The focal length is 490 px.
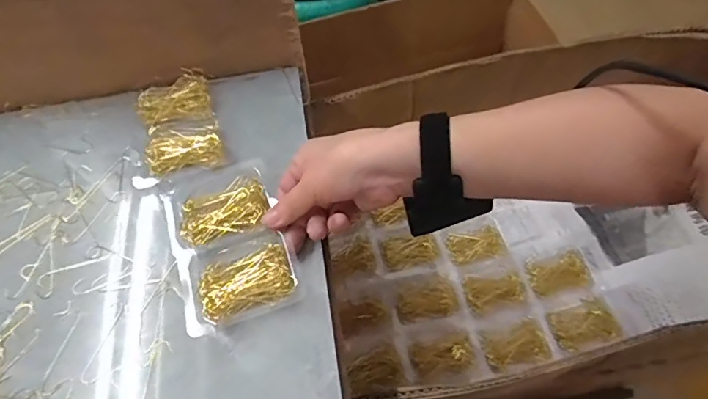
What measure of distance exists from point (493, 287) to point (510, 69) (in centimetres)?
27.1

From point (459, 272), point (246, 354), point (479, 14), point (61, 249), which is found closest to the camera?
point (246, 354)

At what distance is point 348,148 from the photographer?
349mm

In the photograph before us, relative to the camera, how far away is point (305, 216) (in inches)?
15.81

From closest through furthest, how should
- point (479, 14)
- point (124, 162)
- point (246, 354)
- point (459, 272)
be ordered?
point (246, 354) < point (124, 162) < point (459, 272) < point (479, 14)

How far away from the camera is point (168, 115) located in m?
0.481

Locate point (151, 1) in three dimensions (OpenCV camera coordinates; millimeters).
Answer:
(-186, -182, 447)

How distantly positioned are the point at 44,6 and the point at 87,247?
0.219 metres

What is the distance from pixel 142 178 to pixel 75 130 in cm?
11.5

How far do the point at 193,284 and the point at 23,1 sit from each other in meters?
0.295

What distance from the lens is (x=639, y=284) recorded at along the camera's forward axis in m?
0.611

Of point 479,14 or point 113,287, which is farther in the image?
point 479,14

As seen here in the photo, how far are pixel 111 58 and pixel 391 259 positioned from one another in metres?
0.396

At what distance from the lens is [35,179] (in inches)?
18.45

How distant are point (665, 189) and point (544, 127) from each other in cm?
8.2

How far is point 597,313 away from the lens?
1.874ft

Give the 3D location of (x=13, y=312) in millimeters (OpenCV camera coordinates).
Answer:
(-276, 92, 396)

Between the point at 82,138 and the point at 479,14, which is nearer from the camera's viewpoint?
the point at 82,138

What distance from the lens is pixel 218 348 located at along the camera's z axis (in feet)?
1.208

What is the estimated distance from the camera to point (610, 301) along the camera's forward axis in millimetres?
586

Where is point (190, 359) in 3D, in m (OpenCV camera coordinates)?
(-0.122, 0.120, 0.366)

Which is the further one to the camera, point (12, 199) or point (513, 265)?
point (513, 265)

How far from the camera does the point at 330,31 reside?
105.5cm
